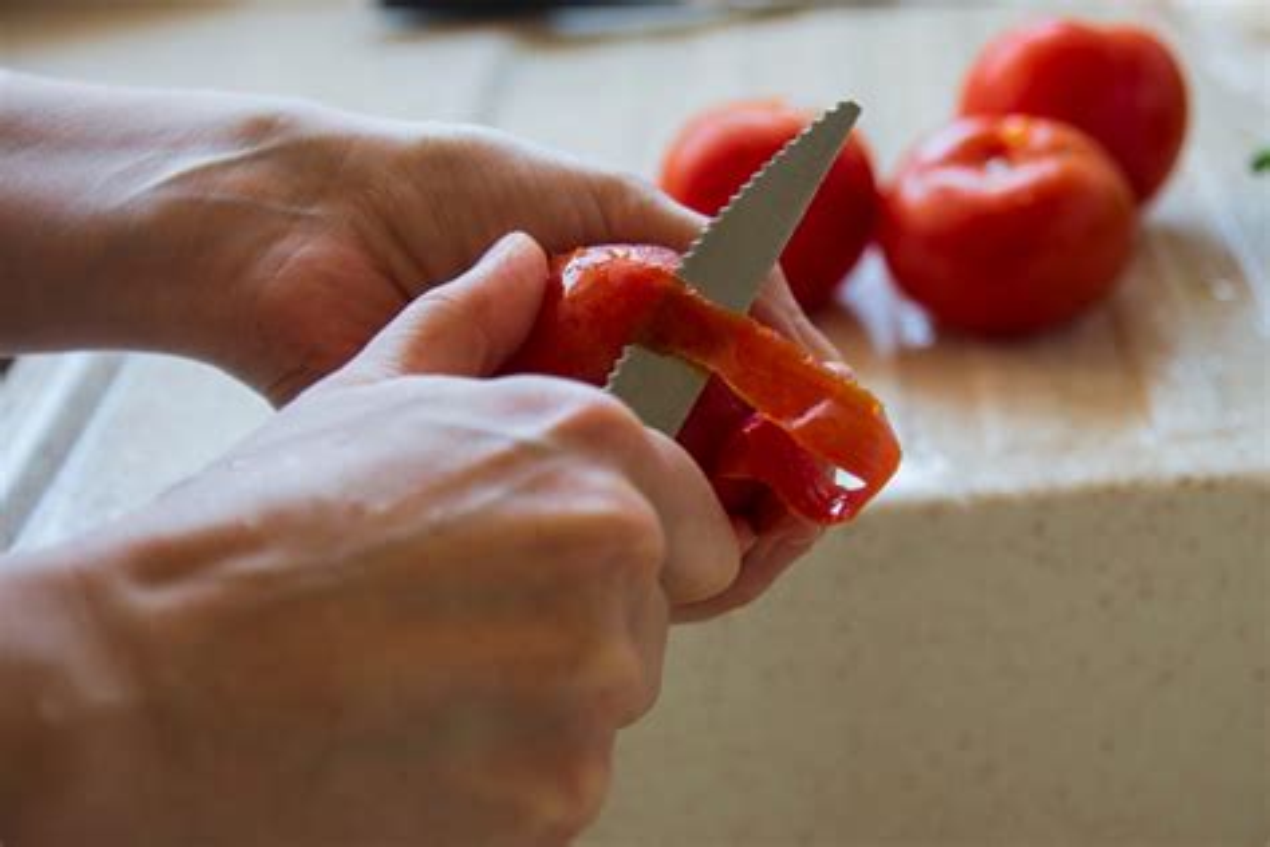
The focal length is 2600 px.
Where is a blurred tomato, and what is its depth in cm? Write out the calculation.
Position in the image: (1008, 223)
Endpoints: (880, 234), (1134, 215)
Size in pixels = sqrt((1134 - 880)^2 + (234 - 215)^2) = 255 px
Actual size ≈ 7.1 cm
Depth = focal length * actual size / size in pixels = 2600 * 7.1 / 255 = 72.4 cm
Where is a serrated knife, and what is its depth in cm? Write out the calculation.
Position in the image: (735, 264)
Endpoints: (636, 411), (839, 103)
Size in pixels = sqrt((839 - 636)^2 + (411 - 103)^2) = 369 px
Actual size ≈ 7.9 cm
Depth = focal length * actual size / size in pixels = 2600 * 7.9 / 369 = 55.7 cm
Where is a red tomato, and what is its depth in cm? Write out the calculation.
Position in the image: (746, 389)
Endpoints: (553, 277), (880, 486)
Size in pixels = sqrt((880 - 553)^2 + (486 - 277)^2) = 388 px
Actual size ≈ 8.2 cm
Depth = focal length * actual size / size in pixels = 2600 * 8.2 / 388 = 54.9 cm
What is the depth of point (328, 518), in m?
0.47
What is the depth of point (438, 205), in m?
0.63
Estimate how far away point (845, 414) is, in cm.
54.7
